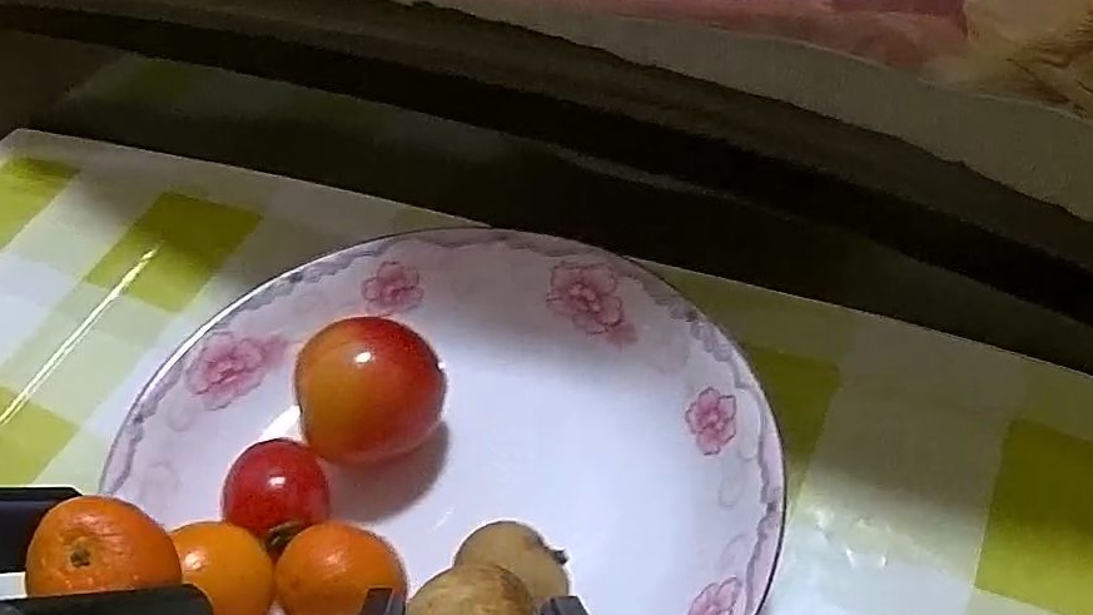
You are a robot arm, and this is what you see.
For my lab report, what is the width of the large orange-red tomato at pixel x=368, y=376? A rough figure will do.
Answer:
4cm.
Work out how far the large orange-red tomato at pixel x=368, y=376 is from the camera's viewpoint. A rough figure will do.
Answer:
25cm.
